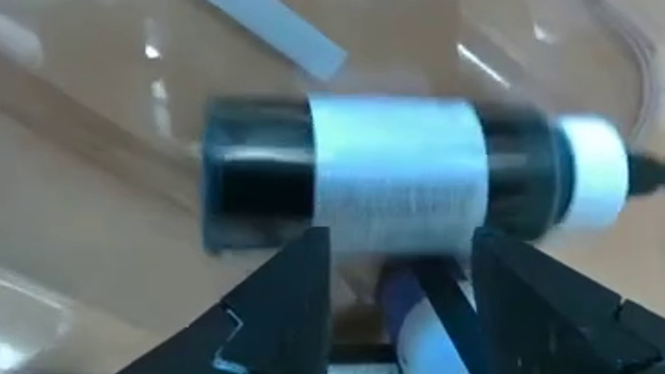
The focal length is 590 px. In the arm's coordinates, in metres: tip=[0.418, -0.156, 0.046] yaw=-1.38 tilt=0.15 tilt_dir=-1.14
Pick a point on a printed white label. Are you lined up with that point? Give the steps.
Printed white label: at (403, 160)
Where the gripper would land: (391, 211)
Offset right in the image ≈ 0.002 m
Offset up in the image ≈ 0.011 m
Image right, in the arm's axes = (cos(yaw), sin(yaw)) = (cos(-1.38), sin(-1.38)) = (0.190, -0.982)
Image up, in the arm's axes = (-sin(yaw), cos(yaw)) = (0.982, 0.190)
Move = offset right · image right + offset up · image up = 0.002 · (0.190, -0.982) + 0.011 · (0.982, 0.190) = (0.011, 0.000) m
Goal = tip + move = (0.418, -0.156) + (0.011, 0.000) = (0.429, -0.156) m
Length of the move = √(0.011² + 0.000²) = 0.011 m
Lined up (within 0.02 m)? 0.011 < 0.02, so yes
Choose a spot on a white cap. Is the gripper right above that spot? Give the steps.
White cap: at (599, 151)
Where the gripper would land: (391, 211)
Offset right in the image ≈ 0.052 m
Offset up in the image ≈ 0.009 m
Image right, in the arm's axes = (cos(yaw), sin(yaw)) = (cos(-1.38), sin(-1.38)) = (0.190, -0.982)
Image up, in the arm's axes = (-sin(yaw), cos(yaw)) = (0.982, 0.190)
Move = offset right · image right + offset up · image up = 0.052 · (0.190, -0.982) + 0.009 · (0.982, 0.190) = (0.019, -0.049) m
Goal = tip + move = (0.418, -0.156) + (0.019, -0.049) = (0.437, -0.205) m
Length of the move = √(0.019² + (-0.049)²) = 0.053 m
Lined up (within 0.02 m)? 0.053 ≥ 0.02, so no
